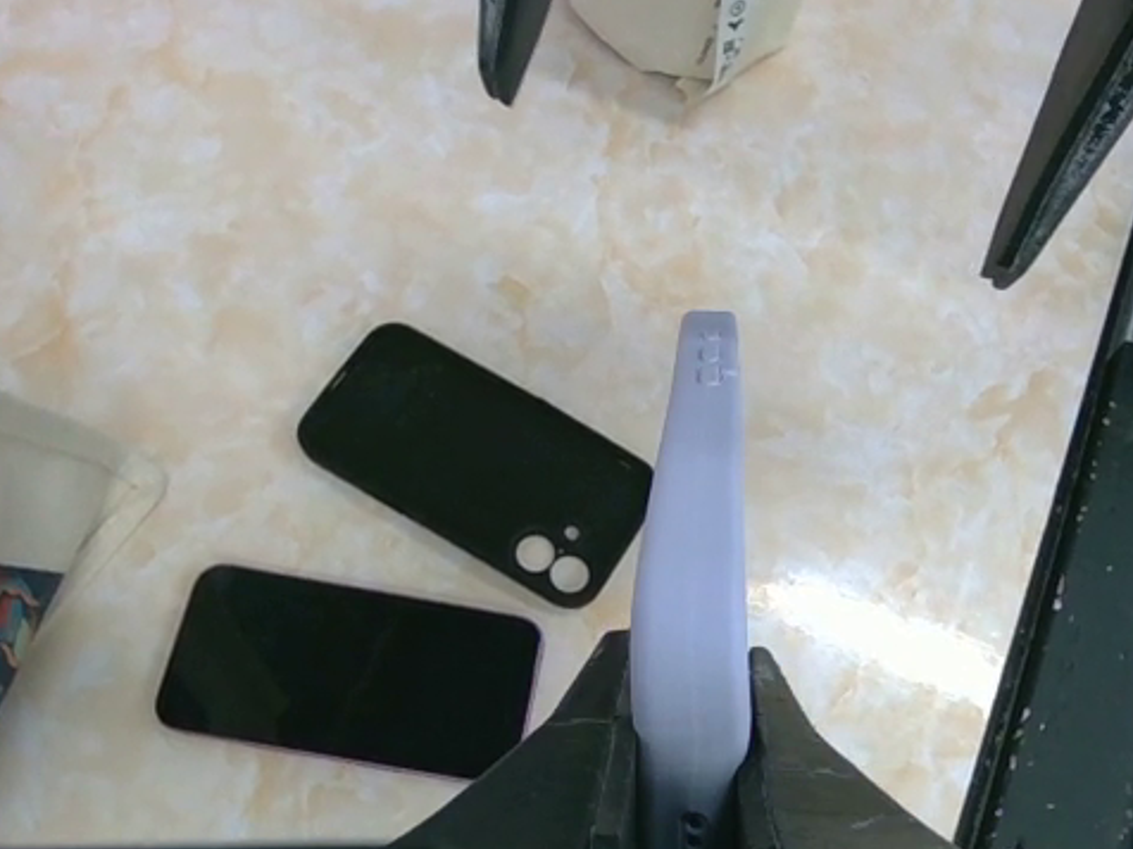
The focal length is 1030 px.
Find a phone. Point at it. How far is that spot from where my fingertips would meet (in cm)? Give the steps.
Where the fingertips would meet: pixel (685, 671), depth ≈ 14.9 cm
Phone: pixel (329, 669), depth ≈ 42.0 cm
Ahead = object depth - fingertip depth = 42.0 - 14.9 = 27.1 cm
Right of the fingertips ≈ -14.5 cm
Down from the fingertips ≈ 3.5 cm
Straight-line distance = √(ahead² + right² + down²) = √(27.1² + (-14.5)² + 3.5²) = 30.9 cm
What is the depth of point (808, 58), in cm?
55.9
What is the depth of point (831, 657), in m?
0.45
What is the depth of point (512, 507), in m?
0.45
